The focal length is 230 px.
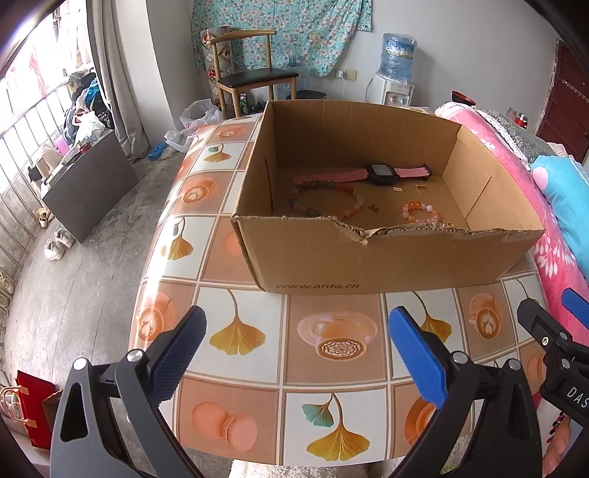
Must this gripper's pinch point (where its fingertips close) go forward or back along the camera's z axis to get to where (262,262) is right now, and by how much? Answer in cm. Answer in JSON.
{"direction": "forward", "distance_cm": 4.1}

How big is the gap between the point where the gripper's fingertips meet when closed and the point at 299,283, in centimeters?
7.1

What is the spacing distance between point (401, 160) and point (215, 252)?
0.310 metres

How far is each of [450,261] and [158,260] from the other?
321mm

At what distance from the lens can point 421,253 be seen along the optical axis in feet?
0.503

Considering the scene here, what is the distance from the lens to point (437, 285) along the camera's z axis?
0.210 m

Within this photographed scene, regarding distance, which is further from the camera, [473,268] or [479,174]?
[479,174]

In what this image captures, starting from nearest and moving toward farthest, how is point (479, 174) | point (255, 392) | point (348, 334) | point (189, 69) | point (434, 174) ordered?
1. point (255, 392)
2. point (348, 334)
3. point (479, 174)
4. point (434, 174)
5. point (189, 69)

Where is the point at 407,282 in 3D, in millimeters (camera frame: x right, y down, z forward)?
(111, 34, 201)

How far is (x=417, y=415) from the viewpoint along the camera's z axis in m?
0.144

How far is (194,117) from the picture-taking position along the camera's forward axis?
127.0 cm

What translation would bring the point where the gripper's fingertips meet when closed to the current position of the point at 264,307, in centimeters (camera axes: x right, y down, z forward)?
(-2.9, 2.4, 8.6)

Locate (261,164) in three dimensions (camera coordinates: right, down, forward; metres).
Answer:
(-0.031, -0.079, 0.201)

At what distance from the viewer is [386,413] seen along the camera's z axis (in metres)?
0.150

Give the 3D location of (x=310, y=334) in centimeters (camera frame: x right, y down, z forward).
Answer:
(1.5, 8.1, 20.0)

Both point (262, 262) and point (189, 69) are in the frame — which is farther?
point (189, 69)

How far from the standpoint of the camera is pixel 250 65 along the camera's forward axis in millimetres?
1321

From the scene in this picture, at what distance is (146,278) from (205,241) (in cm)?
9.3

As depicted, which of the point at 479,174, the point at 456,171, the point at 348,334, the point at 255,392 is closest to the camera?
the point at 255,392

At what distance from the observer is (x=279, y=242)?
0.484ft

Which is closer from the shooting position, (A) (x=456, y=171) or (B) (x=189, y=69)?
(A) (x=456, y=171)

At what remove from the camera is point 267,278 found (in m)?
0.195

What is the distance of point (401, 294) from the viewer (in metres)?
0.218

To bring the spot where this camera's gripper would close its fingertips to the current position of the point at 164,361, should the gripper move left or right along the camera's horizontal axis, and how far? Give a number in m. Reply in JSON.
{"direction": "left", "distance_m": 0.048}

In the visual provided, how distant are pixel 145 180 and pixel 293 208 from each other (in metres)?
1.305

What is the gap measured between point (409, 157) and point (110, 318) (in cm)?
108.6

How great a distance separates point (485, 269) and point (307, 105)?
297 mm
